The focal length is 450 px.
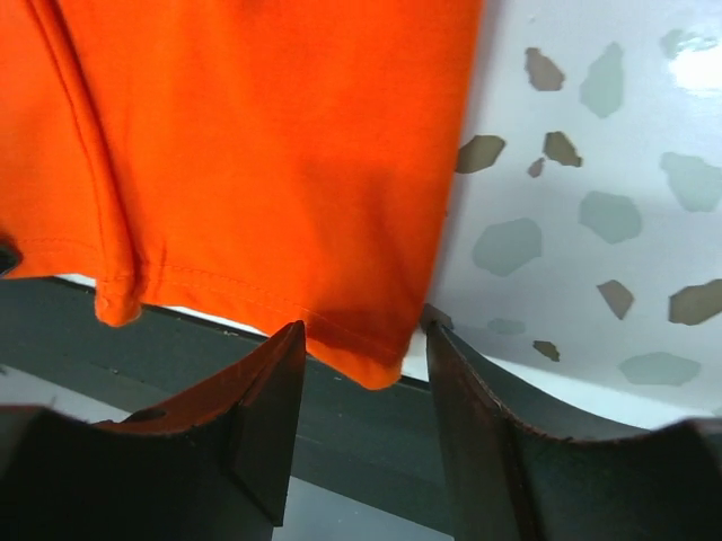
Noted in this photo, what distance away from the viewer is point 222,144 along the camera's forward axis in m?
0.129

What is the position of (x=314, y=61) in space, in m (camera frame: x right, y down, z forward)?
(-0.013, -0.051, 0.105)

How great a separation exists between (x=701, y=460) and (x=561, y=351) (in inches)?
4.31

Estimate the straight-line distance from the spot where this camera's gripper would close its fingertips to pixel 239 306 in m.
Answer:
0.050

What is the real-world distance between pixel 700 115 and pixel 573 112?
2.3cm

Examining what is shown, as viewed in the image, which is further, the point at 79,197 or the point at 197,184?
the point at 79,197

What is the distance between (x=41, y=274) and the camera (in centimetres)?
19.7

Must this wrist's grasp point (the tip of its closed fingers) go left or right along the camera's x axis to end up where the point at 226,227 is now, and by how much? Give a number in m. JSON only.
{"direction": "left", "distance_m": 0.046}

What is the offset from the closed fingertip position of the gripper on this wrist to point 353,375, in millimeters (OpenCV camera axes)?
(-4, 17, 10)

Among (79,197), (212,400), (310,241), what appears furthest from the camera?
(79,197)

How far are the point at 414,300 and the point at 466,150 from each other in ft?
0.161

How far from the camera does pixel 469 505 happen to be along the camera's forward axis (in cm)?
8.8

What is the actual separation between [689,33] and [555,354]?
89 millimetres

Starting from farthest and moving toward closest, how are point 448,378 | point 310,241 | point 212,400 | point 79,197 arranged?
1. point 79,197
2. point 310,241
3. point 448,378
4. point 212,400

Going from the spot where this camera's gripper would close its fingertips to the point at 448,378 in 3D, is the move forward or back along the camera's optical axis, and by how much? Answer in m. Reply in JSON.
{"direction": "back", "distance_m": 0.038}

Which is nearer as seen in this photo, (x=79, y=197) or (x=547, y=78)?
(x=547, y=78)

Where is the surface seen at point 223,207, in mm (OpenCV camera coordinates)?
(-47, -22, 142)

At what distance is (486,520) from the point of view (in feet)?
0.251

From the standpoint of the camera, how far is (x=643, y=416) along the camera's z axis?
0.140 m

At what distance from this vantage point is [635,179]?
0.319 ft

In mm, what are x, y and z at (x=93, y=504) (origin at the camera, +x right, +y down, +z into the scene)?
(-26, 21, 41)

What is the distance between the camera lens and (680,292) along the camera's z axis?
110mm

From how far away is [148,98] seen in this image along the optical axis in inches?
5.01

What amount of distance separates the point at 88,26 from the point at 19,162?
71 millimetres

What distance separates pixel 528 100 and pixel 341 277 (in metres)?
0.072

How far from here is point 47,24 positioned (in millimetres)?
124

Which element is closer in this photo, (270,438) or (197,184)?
(270,438)
